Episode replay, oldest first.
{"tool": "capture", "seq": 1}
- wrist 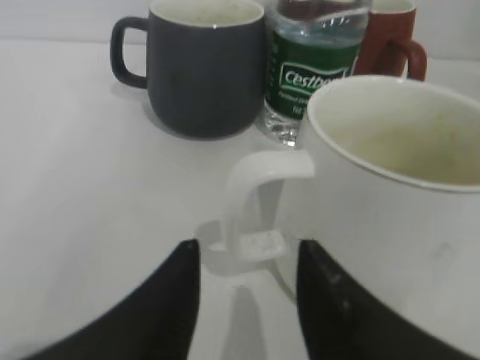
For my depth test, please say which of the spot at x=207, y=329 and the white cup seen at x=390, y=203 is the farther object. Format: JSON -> {"answer": "spot at x=207, y=329"}
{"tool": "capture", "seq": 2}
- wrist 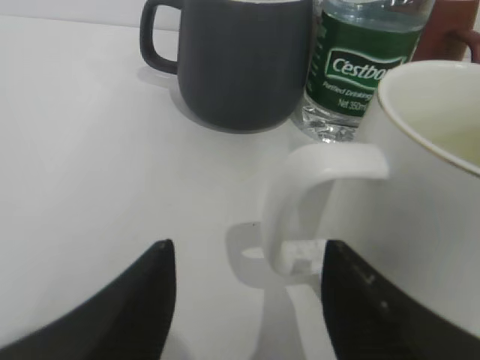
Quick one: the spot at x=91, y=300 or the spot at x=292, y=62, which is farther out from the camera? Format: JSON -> {"answer": "spot at x=292, y=62"}
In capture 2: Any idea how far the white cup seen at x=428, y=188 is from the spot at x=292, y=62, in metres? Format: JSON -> {"answer_m": 0.147}
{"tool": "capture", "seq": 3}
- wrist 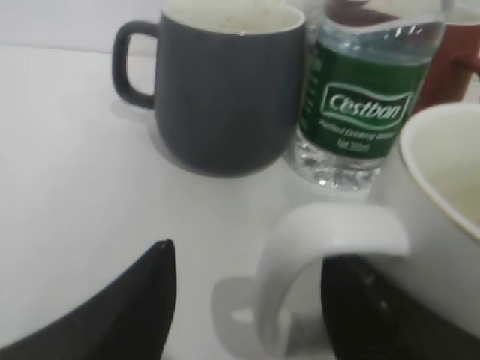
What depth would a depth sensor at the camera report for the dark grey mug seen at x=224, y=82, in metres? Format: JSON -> {"answer_m": 0.181}
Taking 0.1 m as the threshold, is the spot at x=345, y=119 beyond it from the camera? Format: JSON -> {"answer": true}
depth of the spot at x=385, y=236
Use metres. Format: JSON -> {"answer_m": 0.087}
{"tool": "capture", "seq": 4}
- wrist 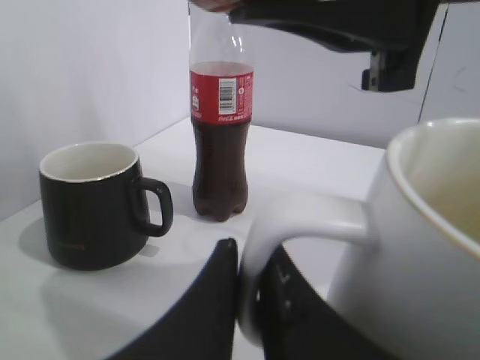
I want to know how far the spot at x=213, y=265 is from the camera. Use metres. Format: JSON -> {"answer_m": 0.097}
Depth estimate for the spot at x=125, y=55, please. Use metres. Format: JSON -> {"answer_m": 0.519}
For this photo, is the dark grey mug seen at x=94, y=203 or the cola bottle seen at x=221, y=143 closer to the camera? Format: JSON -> {"answer": "dark grey mug"}
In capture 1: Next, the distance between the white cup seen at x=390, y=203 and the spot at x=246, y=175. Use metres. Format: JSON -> {"answer_m": 0.051}
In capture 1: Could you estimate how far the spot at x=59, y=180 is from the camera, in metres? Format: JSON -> {"answer_m": 0.228}
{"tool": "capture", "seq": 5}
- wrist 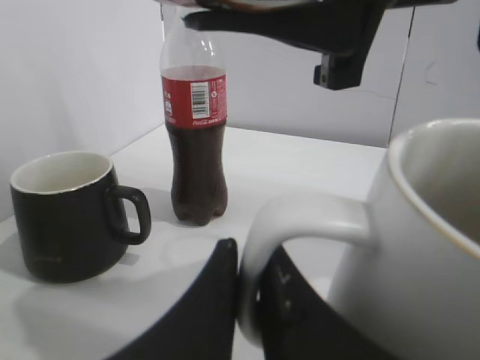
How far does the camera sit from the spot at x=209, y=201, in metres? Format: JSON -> {"answer_m": 0.391}
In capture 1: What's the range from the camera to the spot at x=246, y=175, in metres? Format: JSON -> {"answer_m": 0.139}
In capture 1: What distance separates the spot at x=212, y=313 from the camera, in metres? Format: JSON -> {"answer_m": 0.165}
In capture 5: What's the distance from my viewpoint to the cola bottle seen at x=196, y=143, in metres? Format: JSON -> {"answer_m": 0.359}
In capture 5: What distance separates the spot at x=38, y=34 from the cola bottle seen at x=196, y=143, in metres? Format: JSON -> {"answer_m": 0.228}
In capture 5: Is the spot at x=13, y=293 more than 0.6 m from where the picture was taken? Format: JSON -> {"answer": false}
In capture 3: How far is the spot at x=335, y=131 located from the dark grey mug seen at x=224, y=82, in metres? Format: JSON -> {"answer_m": 0.064}
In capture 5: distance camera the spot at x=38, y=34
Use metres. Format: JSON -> {"answer_m": 0.415}
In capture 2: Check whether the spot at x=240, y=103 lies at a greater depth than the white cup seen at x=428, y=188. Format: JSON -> {"answer": true}
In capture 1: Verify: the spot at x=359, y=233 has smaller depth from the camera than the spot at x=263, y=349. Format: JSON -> {"answer": true}
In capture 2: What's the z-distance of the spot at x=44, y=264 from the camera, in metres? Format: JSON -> {"answer_m": 0.157}
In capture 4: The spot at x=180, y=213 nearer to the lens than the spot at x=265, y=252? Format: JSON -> {"answer": false}
